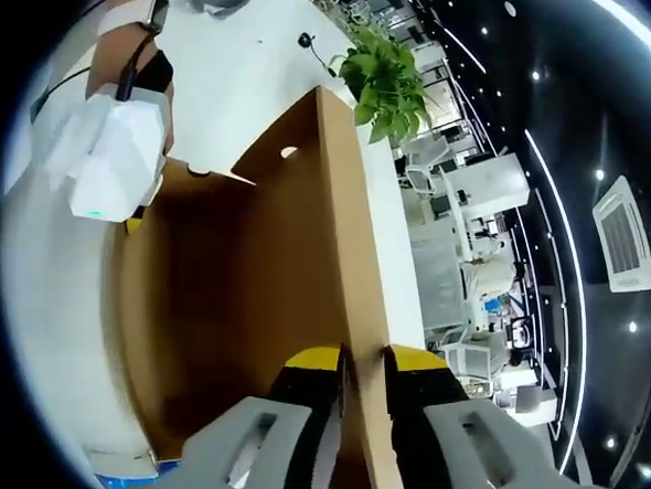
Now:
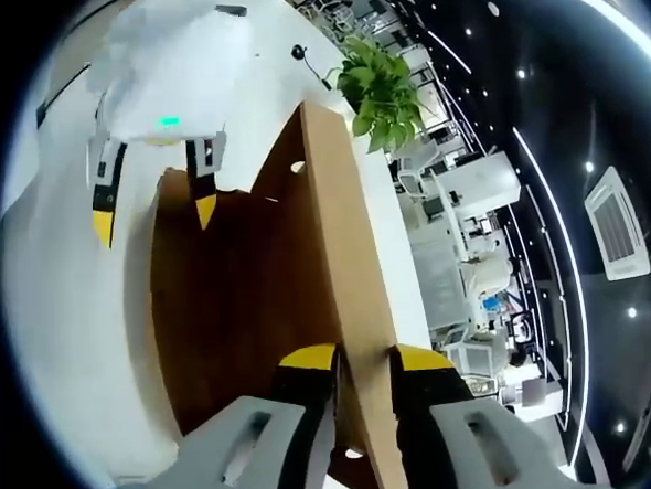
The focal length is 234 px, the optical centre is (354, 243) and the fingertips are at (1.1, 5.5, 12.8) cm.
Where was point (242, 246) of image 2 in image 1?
[221, 231]
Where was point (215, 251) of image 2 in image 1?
[195, 234]
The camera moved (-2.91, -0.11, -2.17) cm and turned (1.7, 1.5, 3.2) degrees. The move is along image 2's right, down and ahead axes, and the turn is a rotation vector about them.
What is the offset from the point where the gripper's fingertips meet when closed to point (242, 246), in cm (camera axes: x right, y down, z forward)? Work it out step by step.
In image 1: (221, 231)
Lens distortion: too large to triangulate
Depth ~ 28.9 cm
Right of the camera ~ -15.1 cm
Down from the camera ~ 0.5 cm
From the fingertips = (right, down, depth) - fingertips = (-15.1, 0.5, 28.9) - (1.1, 5.5, 12.8) = (-16.2, -5.0, 16.1) cm
Between the fingers? no
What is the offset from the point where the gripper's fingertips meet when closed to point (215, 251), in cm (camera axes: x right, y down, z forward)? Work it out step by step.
In image 1: (195, 234)
Lens distortion: too large to triangulate
Depth ~ 27.4 cm
Right of the camera ~ -18.6 cm
Down from the camera ~ 1.1 cm
From the fingertips = (right, down, depth) - fingertips = (-18.6, 1.1, 27.4) - (1.1, 5.5, 12.8) = (-19.7, -4.4, 14.6) cm
Between the fingers? no
